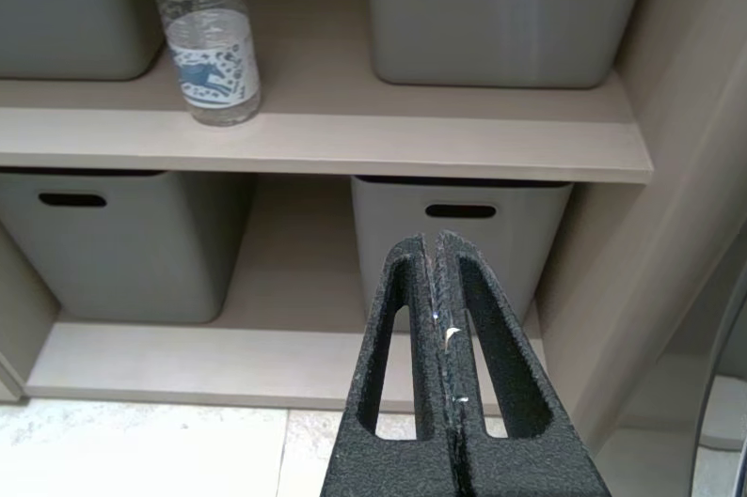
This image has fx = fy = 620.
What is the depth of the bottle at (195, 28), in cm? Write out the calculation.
Actual span ~ 6.7 cm
Edge pixels: (166, 33), (247, 20)
Span in pixels = sqrt((247 - 166)**2 + (33 - 20)**2) = 82 px
Depth = focal length * actual span / span in pixels = 620 * 6.7 / 82 = 50.7 cm
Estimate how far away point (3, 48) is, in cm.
57.7
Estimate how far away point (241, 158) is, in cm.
54.2
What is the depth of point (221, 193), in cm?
87.3
